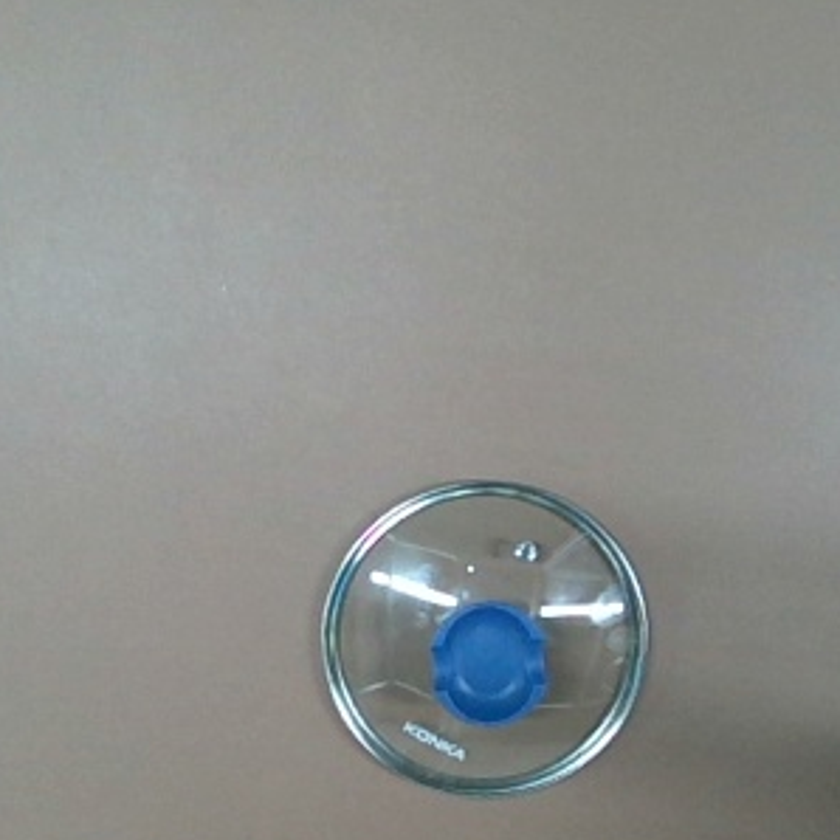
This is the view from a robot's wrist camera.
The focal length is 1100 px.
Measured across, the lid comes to 17.2 centimetres.
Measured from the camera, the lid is 53.7 centimetres away.
